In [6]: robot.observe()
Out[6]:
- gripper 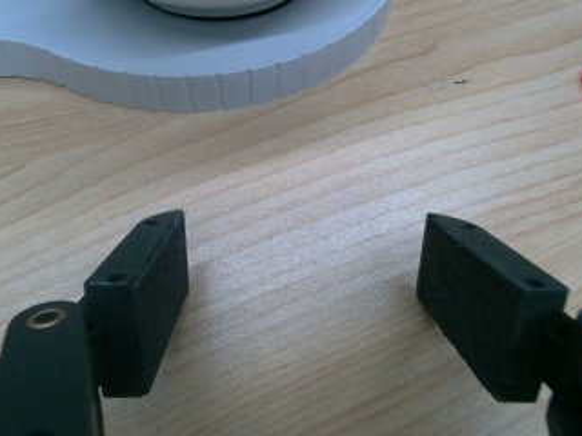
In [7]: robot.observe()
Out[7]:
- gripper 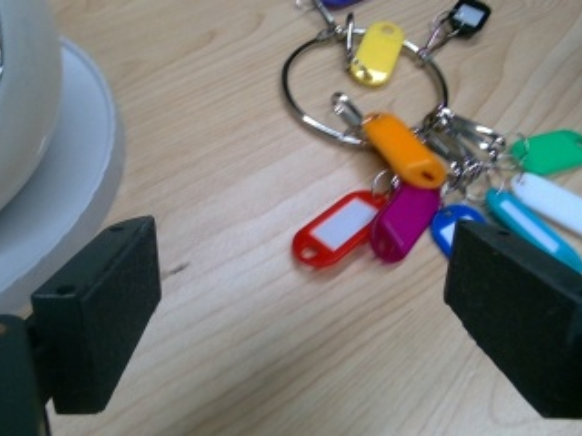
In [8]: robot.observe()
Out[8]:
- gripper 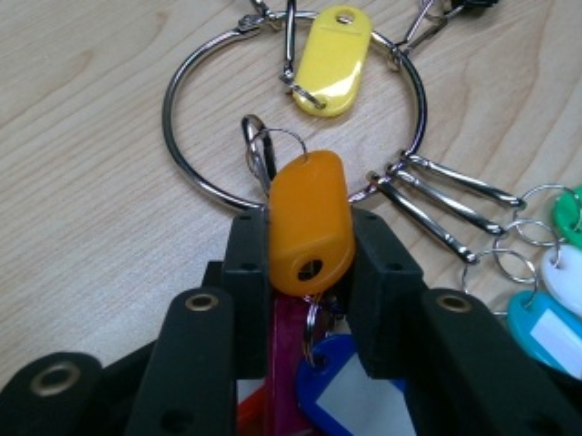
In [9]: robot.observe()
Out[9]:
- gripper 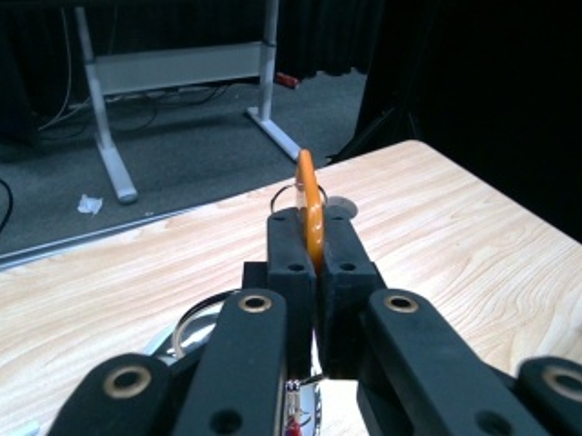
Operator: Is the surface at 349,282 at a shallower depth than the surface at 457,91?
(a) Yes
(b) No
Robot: a
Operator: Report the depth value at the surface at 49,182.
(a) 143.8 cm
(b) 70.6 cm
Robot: a
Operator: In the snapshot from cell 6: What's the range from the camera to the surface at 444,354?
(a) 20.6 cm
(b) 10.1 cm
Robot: b
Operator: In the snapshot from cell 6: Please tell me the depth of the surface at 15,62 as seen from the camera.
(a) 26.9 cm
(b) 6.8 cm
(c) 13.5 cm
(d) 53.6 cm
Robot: c
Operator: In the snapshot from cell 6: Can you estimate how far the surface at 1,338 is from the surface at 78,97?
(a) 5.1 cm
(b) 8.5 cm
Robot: b
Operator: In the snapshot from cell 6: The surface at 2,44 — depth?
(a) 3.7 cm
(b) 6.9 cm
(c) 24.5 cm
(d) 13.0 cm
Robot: d
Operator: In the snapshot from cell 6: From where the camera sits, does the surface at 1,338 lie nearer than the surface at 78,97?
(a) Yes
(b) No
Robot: a
